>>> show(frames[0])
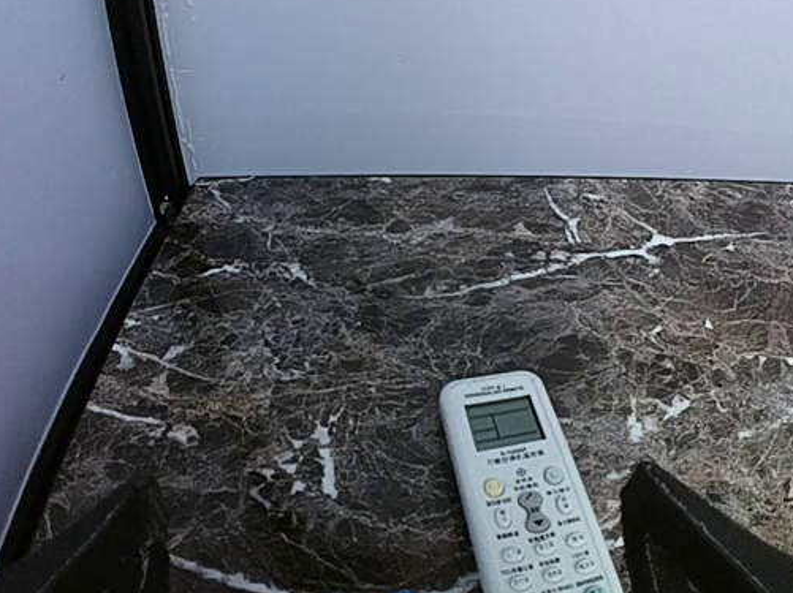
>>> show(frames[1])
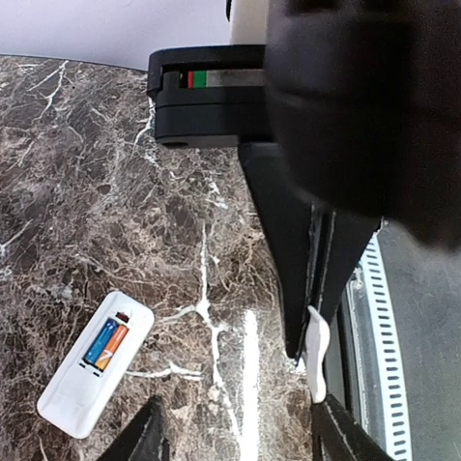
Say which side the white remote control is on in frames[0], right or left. right
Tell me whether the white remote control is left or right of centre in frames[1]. left
